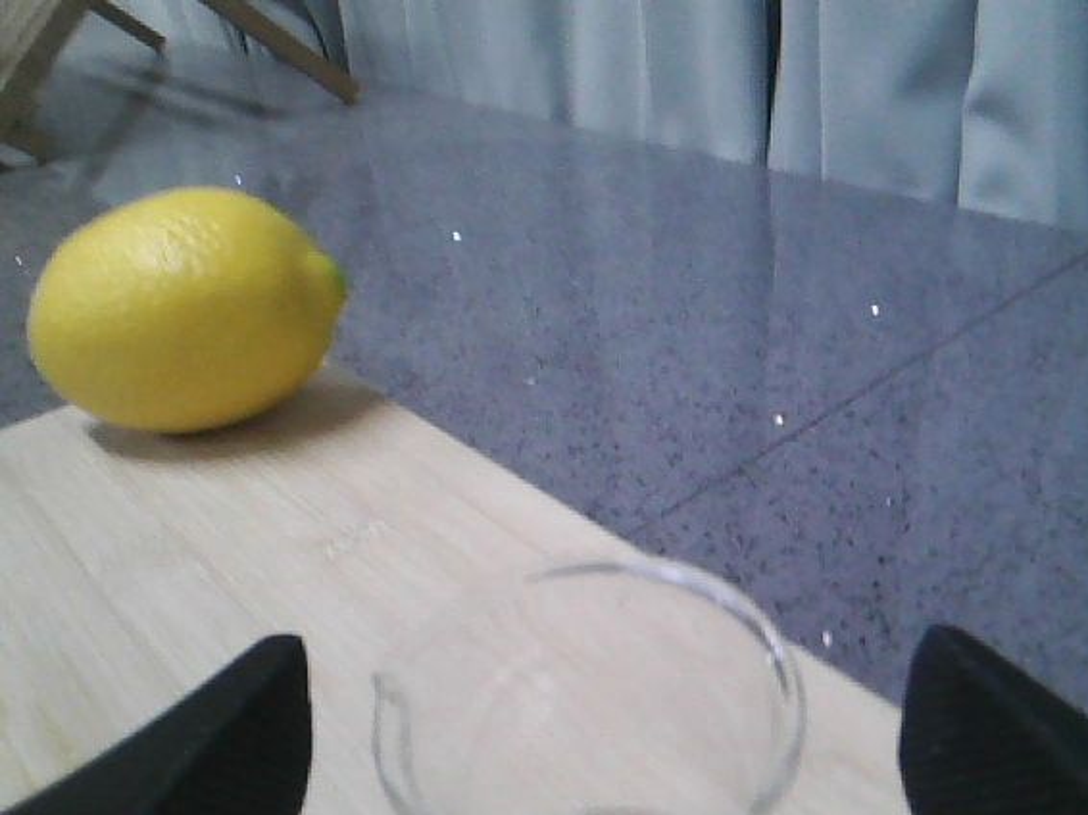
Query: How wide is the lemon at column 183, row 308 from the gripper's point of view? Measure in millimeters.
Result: roughly 76 millimeters
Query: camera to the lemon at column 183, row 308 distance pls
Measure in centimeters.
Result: roughly 24.3 centimeters
